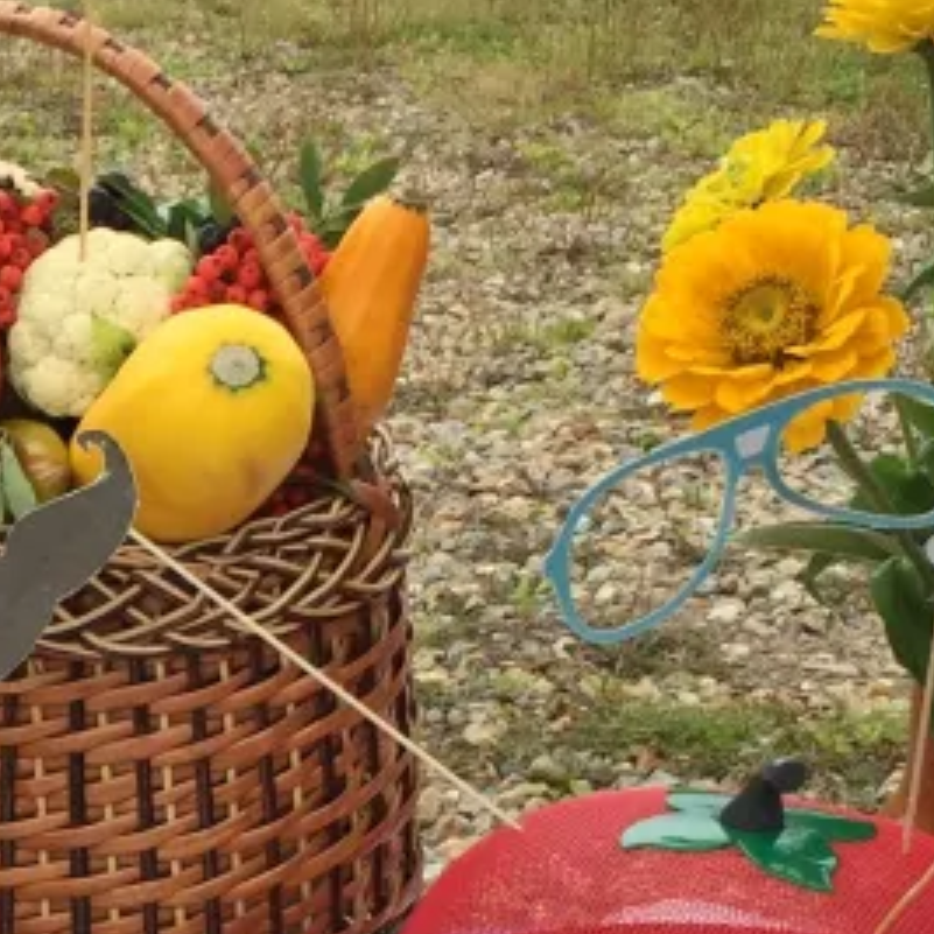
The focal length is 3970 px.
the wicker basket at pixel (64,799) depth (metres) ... 1.5
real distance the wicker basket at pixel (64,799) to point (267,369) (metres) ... 0.2
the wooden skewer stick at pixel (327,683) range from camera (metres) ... 1.4
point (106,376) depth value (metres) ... 1.4
